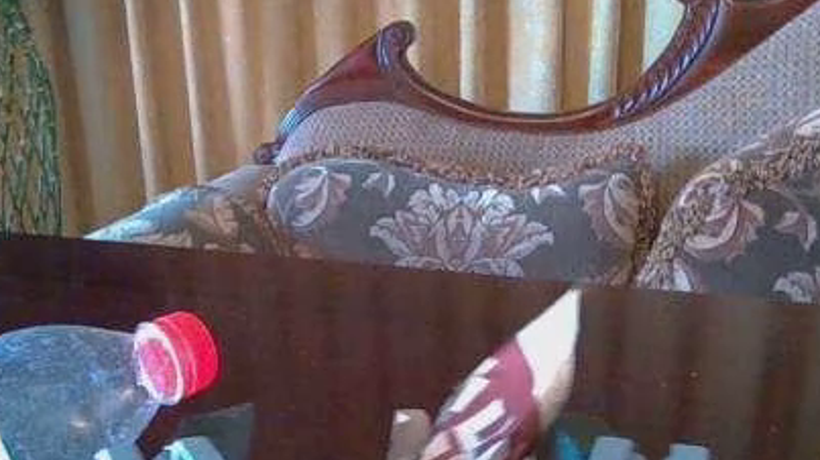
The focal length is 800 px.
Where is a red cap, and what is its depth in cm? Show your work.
Location: (178, 357)
Opposite edges: (159, 319), (188, 395)
Apparent size = √((188 - 159)² + (395 - 319)²) = 81 px
True size ≈ 3.1 cm
Depth = focal length × true size / apparent size = 800 × 3.1 / 81 = 30.6 cm
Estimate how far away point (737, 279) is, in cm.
119.8
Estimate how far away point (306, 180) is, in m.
1.496
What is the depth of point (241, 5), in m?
2.339
